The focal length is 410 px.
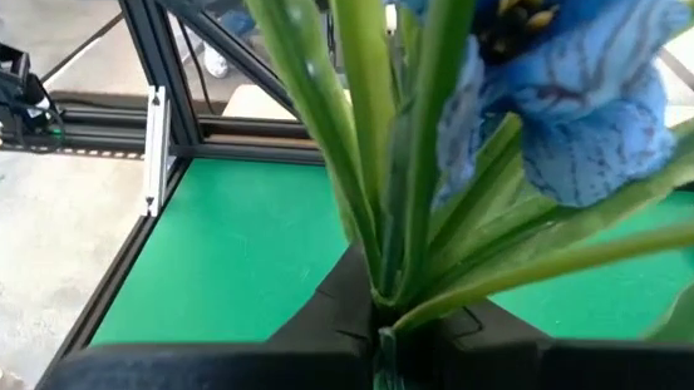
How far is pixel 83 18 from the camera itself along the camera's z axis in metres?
2.804

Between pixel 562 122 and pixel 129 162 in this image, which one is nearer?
pixel 562 122

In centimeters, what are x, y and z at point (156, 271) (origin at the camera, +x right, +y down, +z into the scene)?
(-19.6, 7.8, 40.8)

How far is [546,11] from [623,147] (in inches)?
1.01

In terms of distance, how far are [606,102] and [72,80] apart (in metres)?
2.784

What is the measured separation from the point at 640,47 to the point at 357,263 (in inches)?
2.41

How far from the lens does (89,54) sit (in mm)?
2458

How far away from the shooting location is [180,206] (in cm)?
47.1

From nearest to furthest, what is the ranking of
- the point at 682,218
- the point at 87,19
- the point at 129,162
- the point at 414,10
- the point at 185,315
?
the point at 414,10 → the point at 185,315 → the point at 682,218 → the point at 129,162 → the point at 87,19

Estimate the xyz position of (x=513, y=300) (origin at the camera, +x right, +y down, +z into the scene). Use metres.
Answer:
(0.155, 0.098, 0.382)

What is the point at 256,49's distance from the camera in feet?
1.412

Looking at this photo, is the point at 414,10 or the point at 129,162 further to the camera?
the point at 129,162

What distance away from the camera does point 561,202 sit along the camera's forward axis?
7.5cm

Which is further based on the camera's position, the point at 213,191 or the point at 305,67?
the point at 213,191

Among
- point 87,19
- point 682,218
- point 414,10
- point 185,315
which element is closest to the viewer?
point 414,10

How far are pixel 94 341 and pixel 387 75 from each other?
40.0 centimetres

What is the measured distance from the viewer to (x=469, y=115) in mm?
65

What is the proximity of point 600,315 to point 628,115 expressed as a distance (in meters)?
0.377

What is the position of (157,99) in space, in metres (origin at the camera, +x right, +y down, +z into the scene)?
(-0.223, -0.112, 0.465)

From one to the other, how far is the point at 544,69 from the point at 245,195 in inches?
17.63

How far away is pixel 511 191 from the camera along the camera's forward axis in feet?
0.264

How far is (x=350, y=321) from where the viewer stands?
0.063m

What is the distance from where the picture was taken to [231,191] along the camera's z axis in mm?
489
